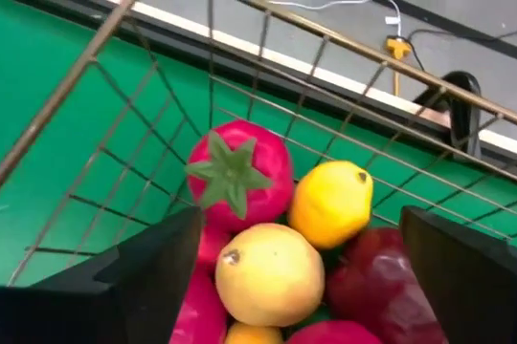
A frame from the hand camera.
Question: Does reaching the yellow fruit at pixel column 332, row 199 mean moving the hand left or right? Format: JSON
Answer: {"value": "right"}

Question: What's the sideways correction so the jaws line up with the dark red apple at pixel column 374, row 296 (cm)? Format: JSON Count right as positive.
Answer: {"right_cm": 4.0}

Question: From the camera, how far is the yellow fruit at pixel column 332, row 199 (cm)? Format: JSON
Answer: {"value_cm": 17.9}

Question: How much approach distance remains between the fingertips and the dark red apple at pixel column 374, row 296 (cm)? Format: JSON
Answer: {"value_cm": 3.6}

Question: in gripper frame, up/down to the dark red apple at pixel column 374, row 296 (cm)? Format: JSON Use signs: + is up.
Answer: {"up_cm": -6.7}

